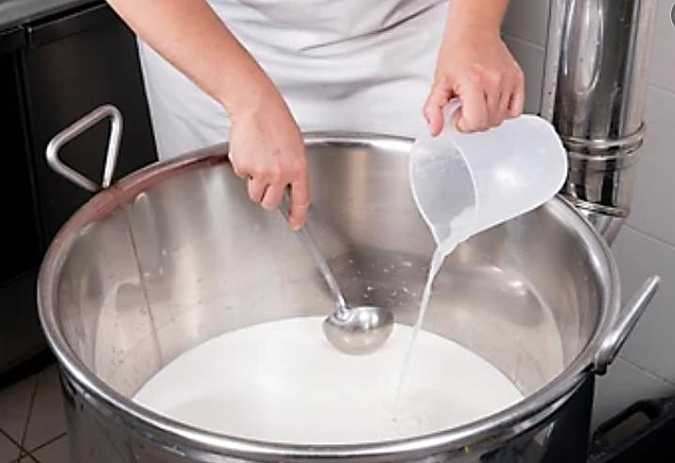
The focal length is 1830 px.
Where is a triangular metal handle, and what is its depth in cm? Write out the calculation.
Position in the image: (77, 132)
Edges: (66, 178), (116, 108)
Size in the image = √((116 - 66)² + (178 - 108)²) = 86 px
Actual size ≈ 8.9 cm
Depth = focal length · actual size / size in the image = 1830 · 8.9 / 86 = 189.4 cm
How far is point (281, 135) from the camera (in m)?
1.824
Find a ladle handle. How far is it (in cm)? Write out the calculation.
Position in the image: (318, 261)
Edges: (284, 198), (346, 311)
Size in the image = √((346 - 284)² + (311 - 198)²) = 129 px
Actual size ≈ 14.9 cm
Depth = focal length · actual size / size in the image = 1830 · 14.9 / 129 = 211.4 cm
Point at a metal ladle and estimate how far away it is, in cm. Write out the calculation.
Position in the image: (344, 317)
Edges: (281, 208), (372, 351)
Size in the image = √((372 - 281)² + (351 - 208)²) = 169 px
Actual size ≈ 19.4 cm
Depth = focal length · actual size / size in the image = 1830 · 19.4 / 169 = 210.1 cm
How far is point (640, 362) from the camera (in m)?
2.632
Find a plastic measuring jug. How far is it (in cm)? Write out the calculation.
Position in the image: (485, 173)
Edges: (413, 194), (564, 151)
Size in the image = √((564 - 413)² + (194 - 151)²) = 157 px
Actual size ≈ 16.2 cm
Depth = focal length · actual size / size in the image = 1830 · 16.2 / 157 = 188.8 cm
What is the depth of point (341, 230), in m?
2.125
